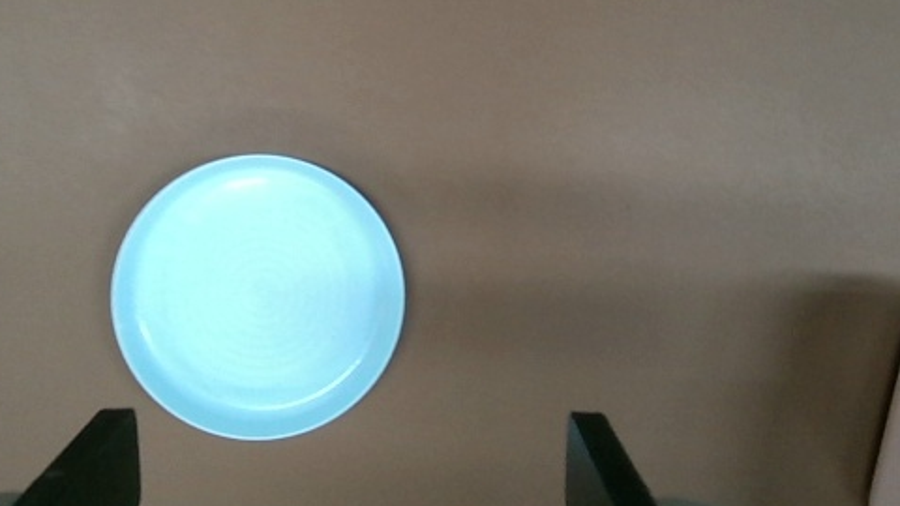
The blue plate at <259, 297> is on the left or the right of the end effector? left
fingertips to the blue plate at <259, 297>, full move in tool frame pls 8.2 cm to the left, 4.4 cm down, 31.4 cm forward
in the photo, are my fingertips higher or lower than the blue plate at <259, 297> lower
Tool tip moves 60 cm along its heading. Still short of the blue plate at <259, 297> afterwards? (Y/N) N
